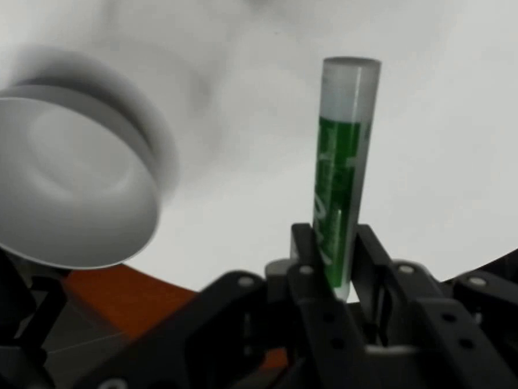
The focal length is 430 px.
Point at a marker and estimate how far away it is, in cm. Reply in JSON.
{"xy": [344, 146], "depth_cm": 12.7}
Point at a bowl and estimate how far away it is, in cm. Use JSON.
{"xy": [46, 182], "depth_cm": 40.7}
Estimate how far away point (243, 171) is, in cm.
39.6
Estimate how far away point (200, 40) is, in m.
0.316
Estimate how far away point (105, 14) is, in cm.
30.7
